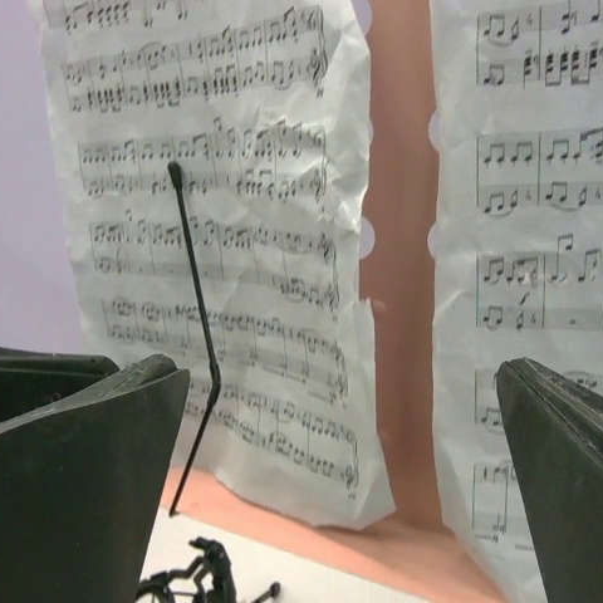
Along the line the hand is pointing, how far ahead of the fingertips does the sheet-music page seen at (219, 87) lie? Roughly 14.2 cm ahead of the tips.
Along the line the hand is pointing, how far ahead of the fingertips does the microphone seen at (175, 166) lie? Roughly 13.9 cm ahead of the tips.
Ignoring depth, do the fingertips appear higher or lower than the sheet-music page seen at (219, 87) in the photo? The fingertips are lower in the photo.
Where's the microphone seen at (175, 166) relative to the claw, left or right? left
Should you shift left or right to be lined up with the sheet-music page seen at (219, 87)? Left, as far as I can tell.
